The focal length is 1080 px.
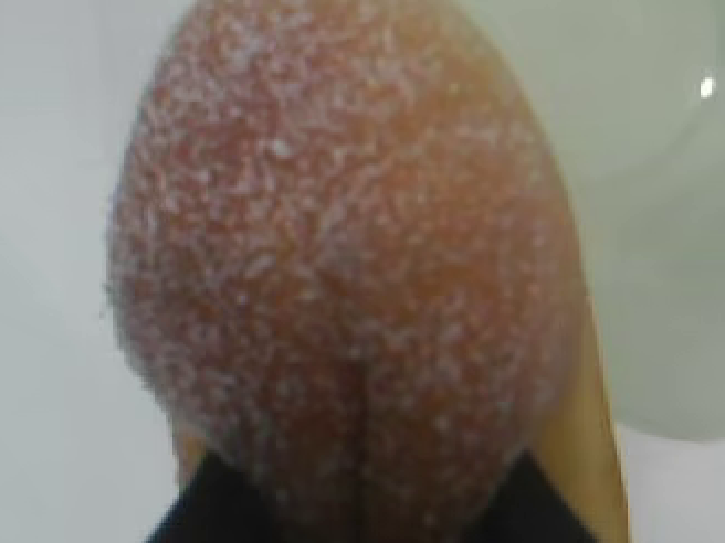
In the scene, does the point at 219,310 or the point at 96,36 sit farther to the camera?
the point at 96,36

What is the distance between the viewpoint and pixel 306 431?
94mm

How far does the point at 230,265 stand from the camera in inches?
3.67

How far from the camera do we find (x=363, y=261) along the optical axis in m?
0.093

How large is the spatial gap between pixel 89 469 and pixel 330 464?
0.797ft

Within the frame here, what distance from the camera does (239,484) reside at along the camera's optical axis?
0.338 ft

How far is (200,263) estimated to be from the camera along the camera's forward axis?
9.4cm

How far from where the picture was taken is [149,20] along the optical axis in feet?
1.032

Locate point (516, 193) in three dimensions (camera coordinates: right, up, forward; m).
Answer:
(0.014, 0.007, 0.100)

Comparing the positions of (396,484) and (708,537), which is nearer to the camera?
(396,484)

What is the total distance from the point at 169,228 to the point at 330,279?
0.051 ft

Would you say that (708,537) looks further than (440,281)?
Yes

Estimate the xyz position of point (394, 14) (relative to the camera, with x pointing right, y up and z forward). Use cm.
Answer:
(0.3, 2.5, 10.4)

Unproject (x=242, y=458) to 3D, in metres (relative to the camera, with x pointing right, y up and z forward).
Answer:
(-0.011, -0.017, 0.098)

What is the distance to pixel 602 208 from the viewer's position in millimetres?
319

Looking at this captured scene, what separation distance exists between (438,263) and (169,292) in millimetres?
24

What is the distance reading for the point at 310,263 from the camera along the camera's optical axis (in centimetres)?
9.2

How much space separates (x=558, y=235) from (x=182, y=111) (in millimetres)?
37

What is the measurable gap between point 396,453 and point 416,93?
0.106 ft

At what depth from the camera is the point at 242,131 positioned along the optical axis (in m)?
0.096

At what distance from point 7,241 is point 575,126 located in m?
0.168
